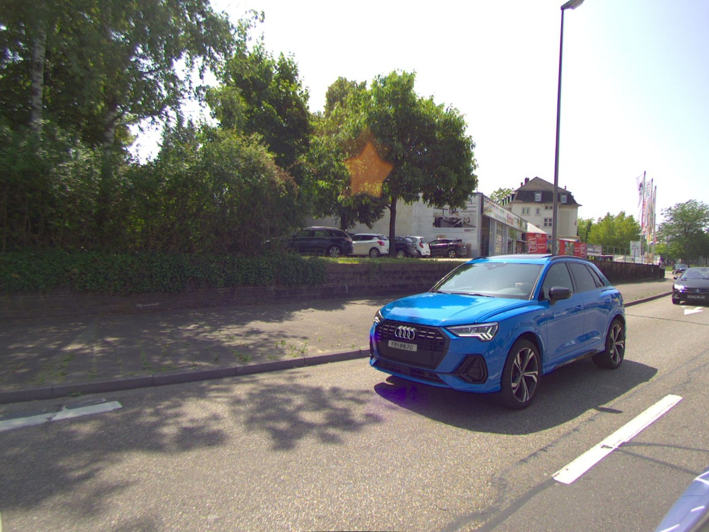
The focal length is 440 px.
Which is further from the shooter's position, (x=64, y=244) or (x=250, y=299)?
(x=250, y=299)

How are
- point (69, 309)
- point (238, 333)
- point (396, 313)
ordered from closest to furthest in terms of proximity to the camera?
point (396, 313) → point (238, 333) → point (69, 309)

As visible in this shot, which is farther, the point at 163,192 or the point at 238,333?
the point at 163,192

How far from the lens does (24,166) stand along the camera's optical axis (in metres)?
8.41

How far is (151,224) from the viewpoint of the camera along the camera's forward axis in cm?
1024

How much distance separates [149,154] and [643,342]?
1167 centimetres

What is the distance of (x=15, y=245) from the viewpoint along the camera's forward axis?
1000 centimetres

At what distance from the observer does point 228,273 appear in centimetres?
1157

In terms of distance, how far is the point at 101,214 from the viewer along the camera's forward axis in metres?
10.4

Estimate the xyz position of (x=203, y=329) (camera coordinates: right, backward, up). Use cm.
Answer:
(-282, -825, -114)

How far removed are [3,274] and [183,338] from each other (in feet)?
14.2

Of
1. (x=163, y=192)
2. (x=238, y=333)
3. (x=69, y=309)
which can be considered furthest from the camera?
(x=163, y=192)

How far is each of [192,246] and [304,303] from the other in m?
3.35

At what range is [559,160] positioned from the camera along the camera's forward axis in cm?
1526

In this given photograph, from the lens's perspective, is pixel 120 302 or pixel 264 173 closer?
pixel 120 302

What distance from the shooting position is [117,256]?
397 inches

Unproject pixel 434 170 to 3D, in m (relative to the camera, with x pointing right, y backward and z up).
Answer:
(2.93, -15.98, 3.35)

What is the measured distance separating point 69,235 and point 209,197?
313 cm

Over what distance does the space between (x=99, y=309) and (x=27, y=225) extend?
222 centimetres

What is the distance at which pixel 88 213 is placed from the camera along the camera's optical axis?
32.3 feet

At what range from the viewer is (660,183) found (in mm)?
38458

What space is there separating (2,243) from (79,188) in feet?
5.78

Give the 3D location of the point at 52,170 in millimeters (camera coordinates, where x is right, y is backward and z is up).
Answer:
(-6782, -9876, 2062)
